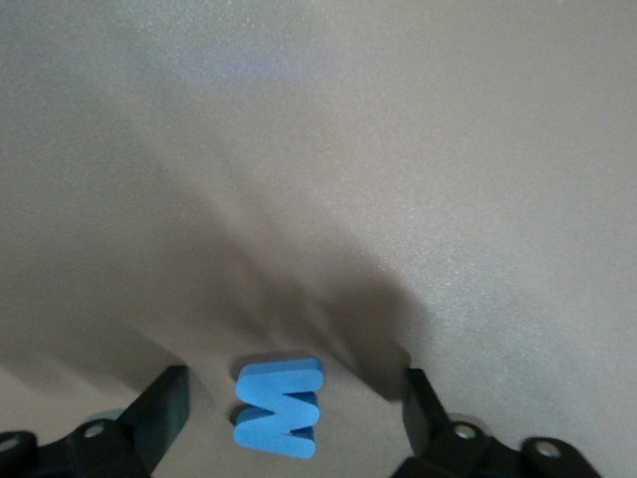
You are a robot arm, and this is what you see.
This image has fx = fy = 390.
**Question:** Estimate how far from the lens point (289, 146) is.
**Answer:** About 4.9 inches.

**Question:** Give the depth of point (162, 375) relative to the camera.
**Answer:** About 5.4 inches.

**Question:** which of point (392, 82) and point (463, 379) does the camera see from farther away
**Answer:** Point (463, 379).

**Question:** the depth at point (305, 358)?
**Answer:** About 5.6 inches.

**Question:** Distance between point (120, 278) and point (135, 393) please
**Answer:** About 1.8 inches.

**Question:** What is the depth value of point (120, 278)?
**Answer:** About 5.2 inches.

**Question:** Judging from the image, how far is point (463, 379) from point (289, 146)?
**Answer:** About 4.3 inches.

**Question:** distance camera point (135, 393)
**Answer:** About 5.6 inches.

